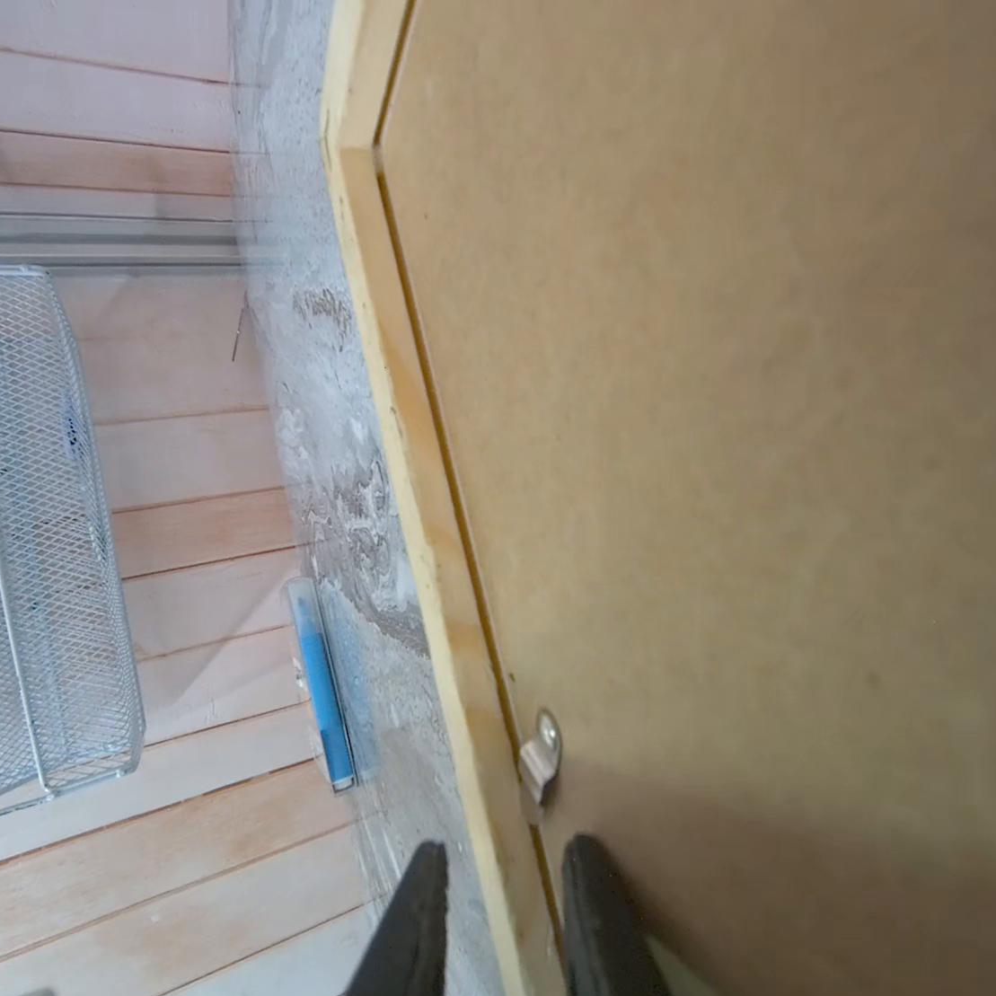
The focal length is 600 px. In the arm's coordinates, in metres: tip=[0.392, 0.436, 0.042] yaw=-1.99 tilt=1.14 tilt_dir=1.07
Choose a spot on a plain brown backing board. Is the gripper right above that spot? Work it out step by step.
Plain brown backing board: pixel (897, 465)
Spot straight below the gripper: (561, 844)
Offset right in the image ≈ 0.037 m
Offset up in the image ≈ 0.070 m
Image right, in the arm's axes = (cos(yaw), sin(yaw)) = (cos(-1.99), sin(-1.99)) = (-0.407, -0.913)
Image up, in the arm's axes = (-sin(yaw), cos(yaw)) = (0.913, -0.407)
Move = offset right × image right + offset up × image up = 0.037 × (-0.407, -0.913) + 0.070 × (0.913, -0.407) = (0.049, -0.062) m
Target = tip + move = (0.392, 0.436) + (0.049, -0.062) = (0.441, 0.374) m
Length of the move = √(0.049² + (-0.062)²) = 0.079 m
Lined up (within 0.02 m)? 0.079 ≥ 0.02, so no
